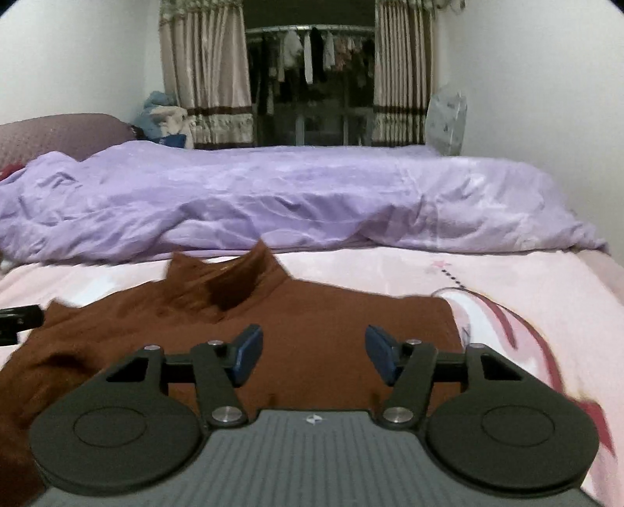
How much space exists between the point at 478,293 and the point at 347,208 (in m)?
0.25

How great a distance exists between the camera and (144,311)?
29.8 centimetres

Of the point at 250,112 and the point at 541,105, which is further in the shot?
the point at 250,112

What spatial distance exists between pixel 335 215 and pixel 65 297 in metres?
0.50

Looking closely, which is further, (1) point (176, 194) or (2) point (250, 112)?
(2) point (250, 112)

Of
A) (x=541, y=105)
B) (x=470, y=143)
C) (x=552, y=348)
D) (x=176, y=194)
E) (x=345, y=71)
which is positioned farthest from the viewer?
(x=345, y=71)

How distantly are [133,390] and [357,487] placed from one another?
0.185 feet

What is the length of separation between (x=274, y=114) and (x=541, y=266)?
3224 millimetres

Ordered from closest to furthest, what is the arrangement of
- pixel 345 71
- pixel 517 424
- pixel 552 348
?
pixel 517 424, pixel 552 348, pixel 345 71

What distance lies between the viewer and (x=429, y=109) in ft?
7.05

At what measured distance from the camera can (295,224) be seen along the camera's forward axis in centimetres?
49.4

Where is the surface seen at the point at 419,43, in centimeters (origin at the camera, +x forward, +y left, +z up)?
(191.4, -90.6, 194.9)

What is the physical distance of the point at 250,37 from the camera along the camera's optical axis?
90.23 inches

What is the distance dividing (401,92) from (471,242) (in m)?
2.25

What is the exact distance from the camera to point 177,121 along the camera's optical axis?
6.467ft

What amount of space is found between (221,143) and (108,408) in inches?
94.47

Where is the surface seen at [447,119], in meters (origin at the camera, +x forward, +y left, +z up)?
(2.049, -1.087, 1.206)

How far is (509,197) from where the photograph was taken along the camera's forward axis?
1.917ft

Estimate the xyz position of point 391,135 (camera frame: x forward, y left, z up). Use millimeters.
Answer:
(2270, -642, 1107)

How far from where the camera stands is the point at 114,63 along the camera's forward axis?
1.49m

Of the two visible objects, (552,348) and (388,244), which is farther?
(388,244)

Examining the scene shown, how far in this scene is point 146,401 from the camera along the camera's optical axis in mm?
55

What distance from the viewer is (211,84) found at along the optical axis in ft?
6.30
